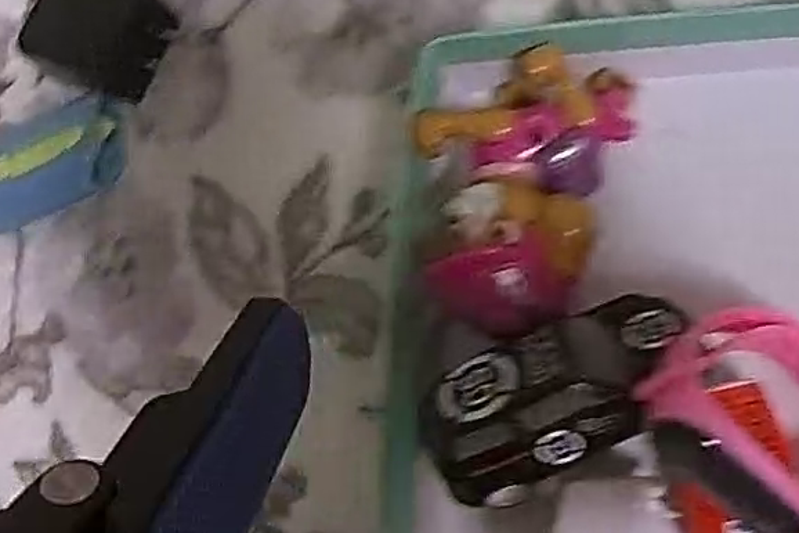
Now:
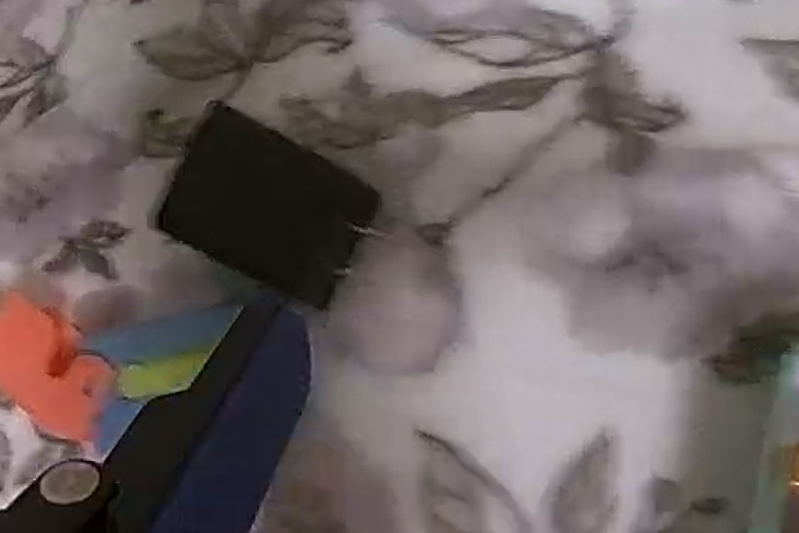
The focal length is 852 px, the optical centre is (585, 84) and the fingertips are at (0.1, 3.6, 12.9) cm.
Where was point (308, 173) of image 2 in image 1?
[125, 1]
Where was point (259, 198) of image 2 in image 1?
[90, 23]
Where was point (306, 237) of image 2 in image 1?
[124, 51]
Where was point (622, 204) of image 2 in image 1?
out of view
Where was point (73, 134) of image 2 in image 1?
out of view
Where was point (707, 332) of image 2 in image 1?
[398, 73]
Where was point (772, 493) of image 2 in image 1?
[406, 153]
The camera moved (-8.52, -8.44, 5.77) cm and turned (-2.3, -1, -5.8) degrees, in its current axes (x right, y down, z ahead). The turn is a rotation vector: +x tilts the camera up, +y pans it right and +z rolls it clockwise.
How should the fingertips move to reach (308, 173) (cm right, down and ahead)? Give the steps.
In image 1: (125, 1)
Lens distortion: too large to triangulate
Depth ≈ 21.7 cm
Right of the camera ≈ -7.3 cm
Down from the camera ≈ 2.4 cm
From the fingertips = (right, down, depth) − fingertips = (-7.3, 2.4, 21.7) − (0.1, 3.6, 12.9) = (-7.4, -1.2, 8.8) cm
Between the fingers? no
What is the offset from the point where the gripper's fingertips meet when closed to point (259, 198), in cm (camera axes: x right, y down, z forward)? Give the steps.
In image 1: (90, 23)
Lens distortion: too large to triangulate
Depth ≈ 21.4 cm
Right of the camera ≈ -8.7 cm
Down from the camera ≈ 3.0 cm
From the fingertips = (right, down, depth) − fingertips = (-8.7, 3.0, 21.4) − (0.1, 3.6, 12.9) = (-8.8, -0.6, 8.5) cm
Between the fingers? no
